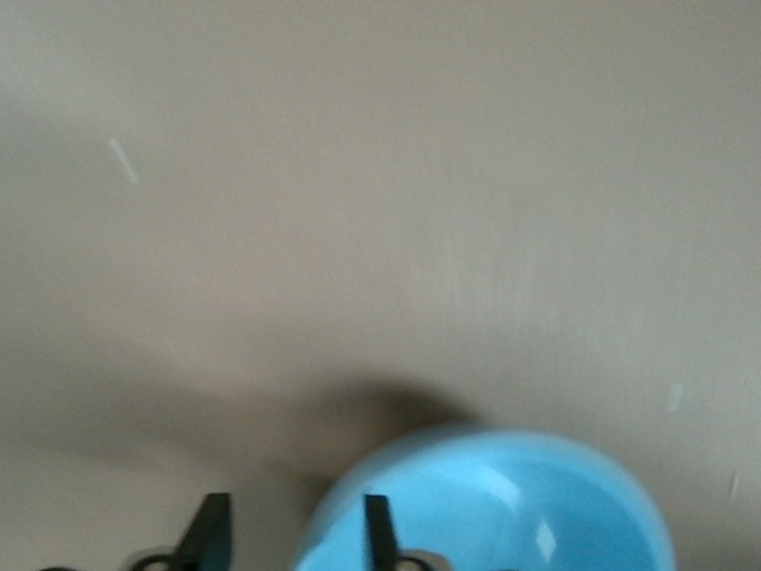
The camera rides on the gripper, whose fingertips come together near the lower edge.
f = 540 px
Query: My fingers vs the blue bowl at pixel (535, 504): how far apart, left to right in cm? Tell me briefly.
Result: I'd say 9.1 centimetres right.
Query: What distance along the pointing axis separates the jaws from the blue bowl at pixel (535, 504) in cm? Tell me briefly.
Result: 4.7 centimetres more.
